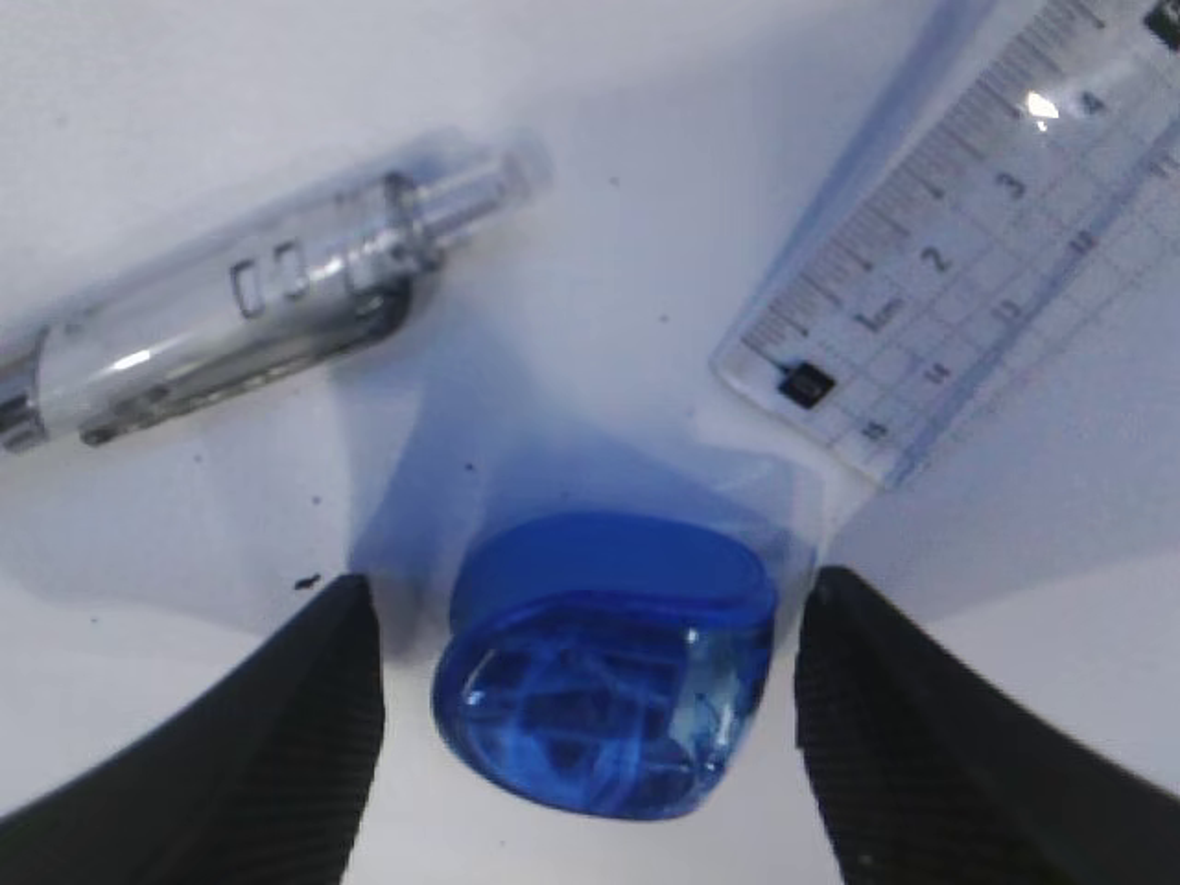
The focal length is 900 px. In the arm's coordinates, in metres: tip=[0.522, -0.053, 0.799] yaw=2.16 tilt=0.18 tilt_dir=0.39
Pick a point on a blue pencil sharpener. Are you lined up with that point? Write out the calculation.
Blue pencil sharpener: at (600, 684)
Where the gripper would land: (585, 597)
Offset right in the image: about 0.002 m
Offset up in the image: about 0.003 m
Image right, in the arm's axes = (cos(yaw), sin(yaw)) = (cos(2.16), sin(2.16)) = (-0.556, 0.831)
Image up, in the arm's axes = (-sin(yaw), cos(yaw)) = (-0.831, -0.556)
Move = offset right * image right + offset up * image up = 0.002 * (-0.556, 0.831) + 0.003 * (-0.831, -0.556) = (-0.004, 0.000) m
Goal = tip + move = (0.522, -0.053) + (-0.004, 0.000) = (0.518, -0.053) m
Distance to move = sqrt((-0.004)^2 + 0.000^2) = 0.004 m
Lined up (within 0.02 m)? 0.004 < 0.02, so yes
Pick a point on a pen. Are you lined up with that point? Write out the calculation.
Pen: at (260, 323)
Where the gripper would land: (585, 597)
Offset right in the image: about -0.033 m
Offset up in the image: about 0.044 m
Image right, in the arm's axes = (cos(yaw), sin(yaw)) = (cos(2.16), sin(2.16)) = (-0.556, 0.831)
Image up, in the arm's axes = (-sin(yaw), cos(yaw)) = (-0.831, -0.556)
Move = offset right * image right + offset up * image up = -0.033 * (-0.556, 0.831) + 0.044 * (-0.831, -0.556) = (-0.018, -0.052) m
Goal = tip + move = (0.522, -0.053) + (-0.018, -0.052) = (0.504, -0.105) m
Distance to move = sqrt((-0.018)^2 + (-0.052)^2) = 0.055 m
Lined up (within 0.02 m)? 0.055 >= 0.02, so no
